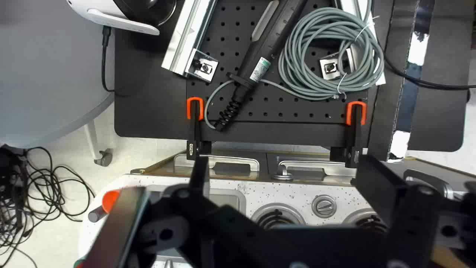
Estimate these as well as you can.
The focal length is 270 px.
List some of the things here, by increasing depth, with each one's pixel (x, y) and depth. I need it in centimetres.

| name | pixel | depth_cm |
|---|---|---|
| black handheld power tool | [271, 31] | 41.6 |
| coiled gray cable | [328, 22] | 42.4 |
| orange black clamp | [356, 111] | 44.0 |
| black perforated metal plate | [227, 40] | 45.5 |
| orange black clamp | [195, 105] | 46.7 |
| toy kitchen stove | [273, 190] | 62.1 |
| white round table | [51, 87] | 76.4 |
| black cable bundle | [30, 184] | 128.4 |

